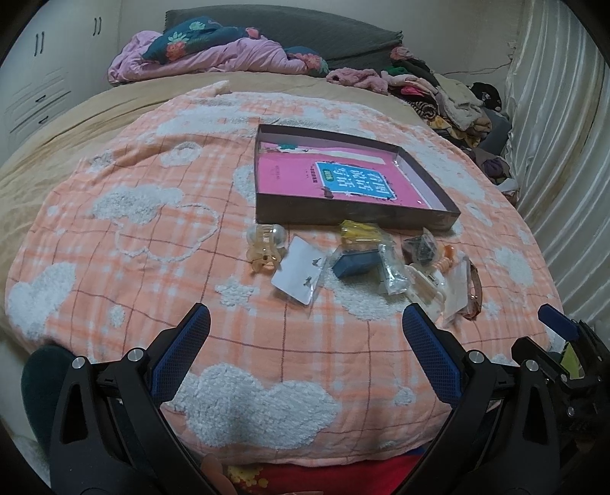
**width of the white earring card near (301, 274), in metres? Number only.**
0.042

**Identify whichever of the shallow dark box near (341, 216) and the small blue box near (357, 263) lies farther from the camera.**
shallow dark box

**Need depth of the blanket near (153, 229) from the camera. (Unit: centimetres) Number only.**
22.2

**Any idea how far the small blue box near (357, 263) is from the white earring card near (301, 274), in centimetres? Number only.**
5.4

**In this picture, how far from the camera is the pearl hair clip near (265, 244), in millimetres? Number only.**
210

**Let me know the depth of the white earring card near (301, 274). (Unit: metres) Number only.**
0.218

